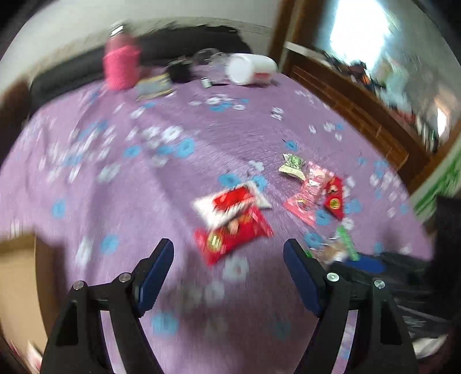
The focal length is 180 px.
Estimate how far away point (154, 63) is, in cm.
92.4
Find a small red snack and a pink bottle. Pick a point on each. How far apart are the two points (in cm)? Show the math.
Small red snack: at (250, 225), depth ≈ 16.1 cm
Pink bottle: at (120, 61), depth ≈ 25.9 cm
Difference across the image ≈ 42.0 cm
Depth difference = 25.9 - 16.1 = 9.8 cm
Total distance = √(difference across the image² + depth difference²) = √(42.0² + 9.8²) = 43.1 cm
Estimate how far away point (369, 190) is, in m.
0.240
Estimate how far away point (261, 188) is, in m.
0.201
